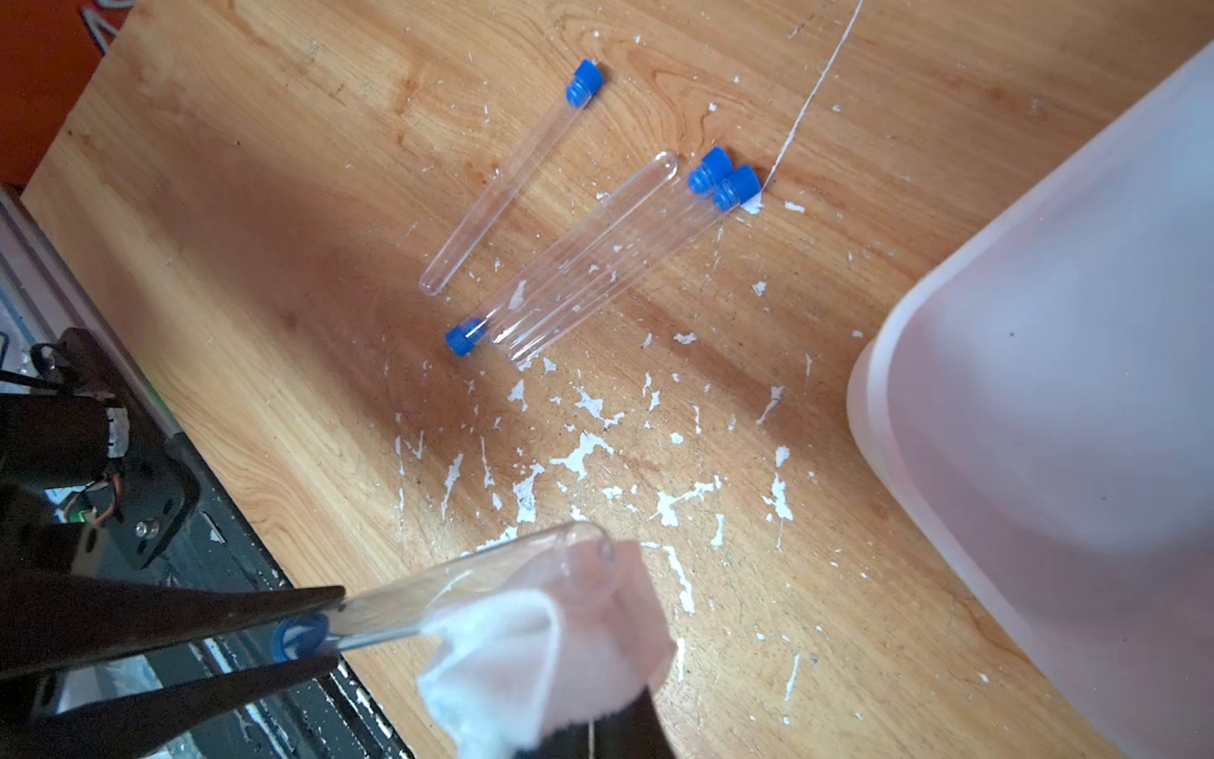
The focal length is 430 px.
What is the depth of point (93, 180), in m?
0.38
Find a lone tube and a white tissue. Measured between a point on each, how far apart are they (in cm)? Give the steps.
Lone tube: at (509, 178), depth ~ 26.5 cm
White tissue: at (545, 657), depth ~ 7.4 cm
Gap in the image plane ~ 16.4 cm
Depth gap = 26.5 - 7.4 = 19.1 cm
Total distance = sqrt(gap in the image plane**2 + depth gap**2) = sqrt(16.4**2 + 19.1**2) = 25.2 cm
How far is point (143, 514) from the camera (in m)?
0.31
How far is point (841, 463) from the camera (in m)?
0.20
